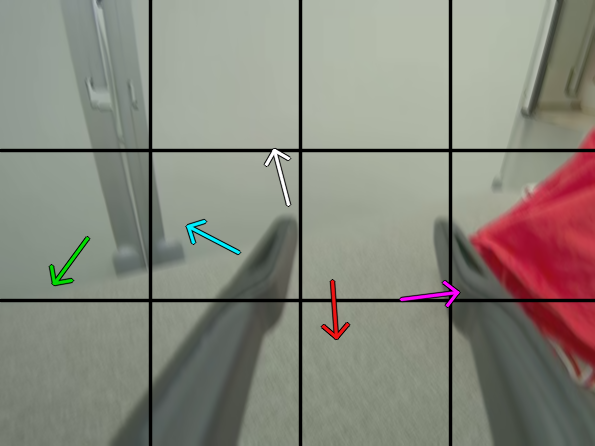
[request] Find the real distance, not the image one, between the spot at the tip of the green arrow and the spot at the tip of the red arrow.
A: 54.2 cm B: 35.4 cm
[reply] A
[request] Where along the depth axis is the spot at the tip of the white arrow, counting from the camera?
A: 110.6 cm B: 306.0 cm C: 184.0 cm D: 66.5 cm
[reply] D
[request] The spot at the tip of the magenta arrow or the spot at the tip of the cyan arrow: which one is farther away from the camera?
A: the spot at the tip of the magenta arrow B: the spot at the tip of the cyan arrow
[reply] B
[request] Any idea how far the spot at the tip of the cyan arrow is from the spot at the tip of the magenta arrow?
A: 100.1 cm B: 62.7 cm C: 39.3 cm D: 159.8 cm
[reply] B
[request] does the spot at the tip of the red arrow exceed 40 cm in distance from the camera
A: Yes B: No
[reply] B
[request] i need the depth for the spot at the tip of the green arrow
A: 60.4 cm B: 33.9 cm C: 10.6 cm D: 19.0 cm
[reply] A
